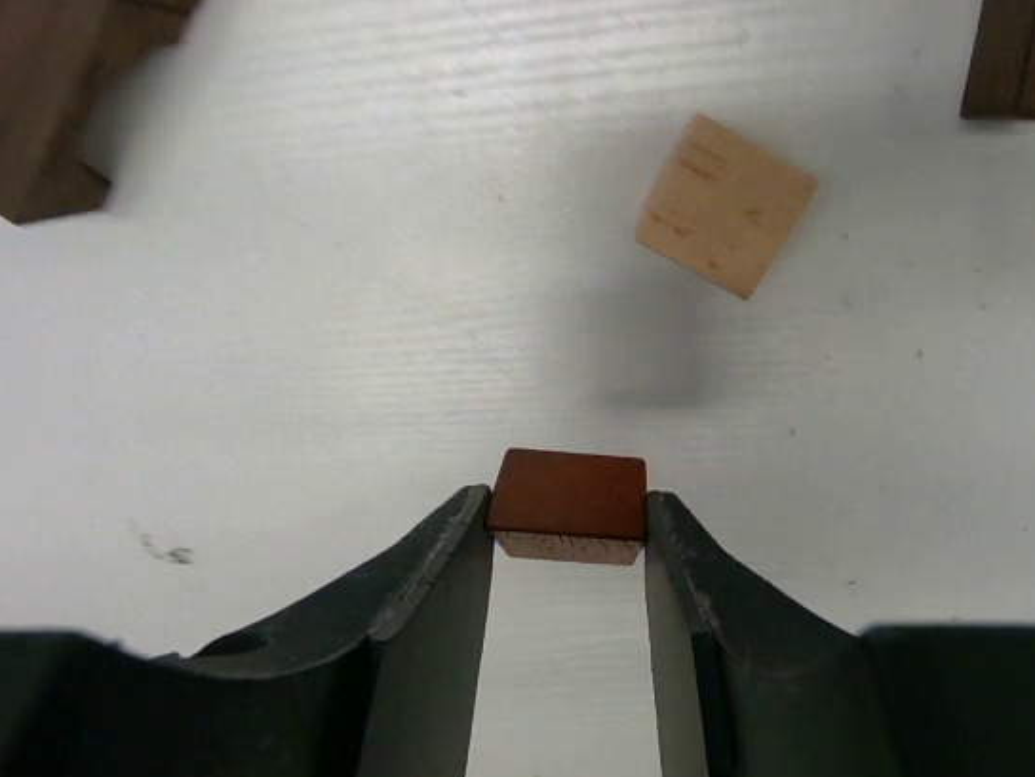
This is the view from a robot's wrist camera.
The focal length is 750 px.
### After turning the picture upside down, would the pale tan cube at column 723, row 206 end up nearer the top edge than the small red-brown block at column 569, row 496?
no

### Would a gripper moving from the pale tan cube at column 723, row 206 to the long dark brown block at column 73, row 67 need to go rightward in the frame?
no

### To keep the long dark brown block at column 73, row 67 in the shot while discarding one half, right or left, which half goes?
right

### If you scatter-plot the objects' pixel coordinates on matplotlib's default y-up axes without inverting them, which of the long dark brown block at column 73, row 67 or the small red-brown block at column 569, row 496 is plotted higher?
the small red-brown block

